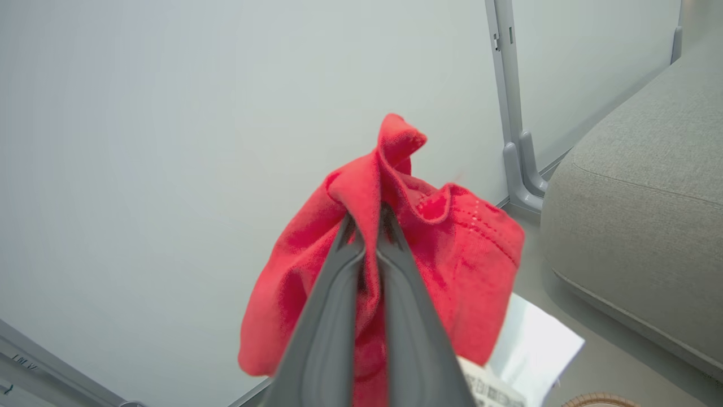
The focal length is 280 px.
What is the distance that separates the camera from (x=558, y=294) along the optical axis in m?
0.610

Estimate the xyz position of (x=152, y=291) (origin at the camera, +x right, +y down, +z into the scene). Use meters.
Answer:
(-0.384, 0.139, 0.484)

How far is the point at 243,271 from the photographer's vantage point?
544 mm

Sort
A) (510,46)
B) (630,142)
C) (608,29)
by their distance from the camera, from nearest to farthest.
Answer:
(630,142), (510,46), (608,29)

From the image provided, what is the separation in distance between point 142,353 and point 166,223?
0.934 feet

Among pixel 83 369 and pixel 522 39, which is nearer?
pixel 83 369

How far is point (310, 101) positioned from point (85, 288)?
498 millimetres

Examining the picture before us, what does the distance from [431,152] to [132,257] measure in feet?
2.040

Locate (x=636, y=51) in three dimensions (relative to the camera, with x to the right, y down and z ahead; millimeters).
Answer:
(888, -533, 832)

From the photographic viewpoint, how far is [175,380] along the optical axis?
1.858 ft

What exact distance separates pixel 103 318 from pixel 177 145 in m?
0.344

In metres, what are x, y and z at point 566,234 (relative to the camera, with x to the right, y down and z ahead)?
(0.348, 0.033, 0.461)

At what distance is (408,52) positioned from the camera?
52.8cm

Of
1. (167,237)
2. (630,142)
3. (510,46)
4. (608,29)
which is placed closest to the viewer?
(630,142)

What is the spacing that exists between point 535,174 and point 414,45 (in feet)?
1.728

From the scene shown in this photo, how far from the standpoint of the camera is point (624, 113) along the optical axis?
454 millimetres

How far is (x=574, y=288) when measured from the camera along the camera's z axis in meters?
0.503

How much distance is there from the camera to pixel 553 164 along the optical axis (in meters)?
0.833

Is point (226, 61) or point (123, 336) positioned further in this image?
point (123, 336)

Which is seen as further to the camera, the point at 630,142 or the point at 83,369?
the point at 83,369

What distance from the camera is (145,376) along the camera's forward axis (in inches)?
21.04

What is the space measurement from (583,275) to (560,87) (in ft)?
1.834

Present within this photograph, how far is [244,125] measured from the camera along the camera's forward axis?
451mm
